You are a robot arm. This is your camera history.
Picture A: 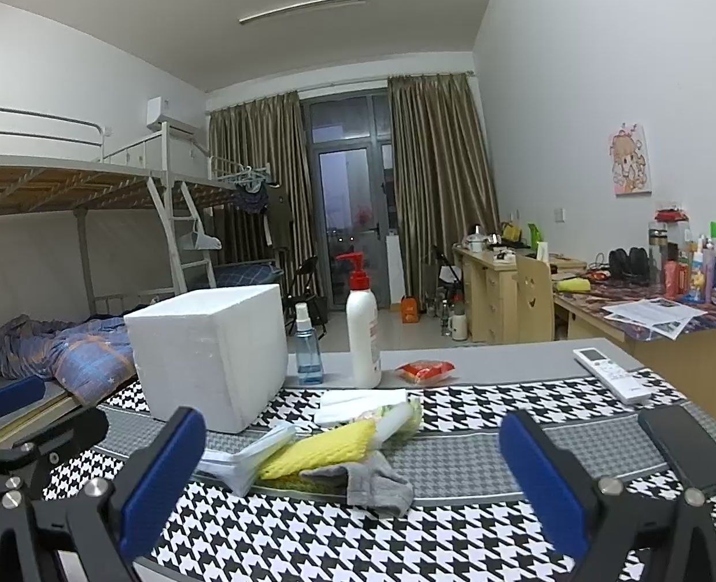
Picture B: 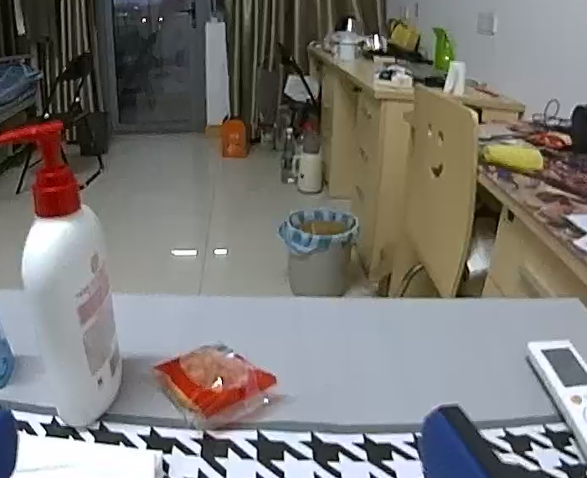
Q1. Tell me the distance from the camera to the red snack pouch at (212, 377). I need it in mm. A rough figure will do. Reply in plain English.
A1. It's about 342 mm away.

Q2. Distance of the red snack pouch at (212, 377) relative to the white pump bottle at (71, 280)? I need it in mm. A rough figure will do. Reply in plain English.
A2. It comes to 121 mm.

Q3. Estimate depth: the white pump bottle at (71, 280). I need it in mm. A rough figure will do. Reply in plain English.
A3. I'd estimate 276 mm.

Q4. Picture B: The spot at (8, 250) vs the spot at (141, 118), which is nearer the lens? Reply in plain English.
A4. The spot at (8, 250), it seems.

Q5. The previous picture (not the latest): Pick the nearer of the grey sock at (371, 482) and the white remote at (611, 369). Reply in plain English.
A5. The grey sock is in front.

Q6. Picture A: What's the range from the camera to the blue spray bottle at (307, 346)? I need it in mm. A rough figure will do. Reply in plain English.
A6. Approximately 550 mm.

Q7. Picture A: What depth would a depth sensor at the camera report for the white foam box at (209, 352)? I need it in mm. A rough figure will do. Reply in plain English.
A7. Approximately 390 mm.

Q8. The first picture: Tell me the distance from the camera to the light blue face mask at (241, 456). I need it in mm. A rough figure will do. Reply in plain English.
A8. It's about 289 mm away.

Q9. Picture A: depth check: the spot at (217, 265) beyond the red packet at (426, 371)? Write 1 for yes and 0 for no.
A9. 1

